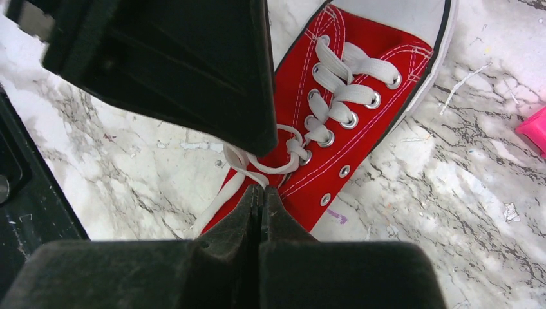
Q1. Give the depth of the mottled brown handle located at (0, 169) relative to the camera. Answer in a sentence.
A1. The camera can't see the mottled brown handle from here.

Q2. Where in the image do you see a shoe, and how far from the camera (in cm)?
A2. (360, 148), 15.2 centimeters

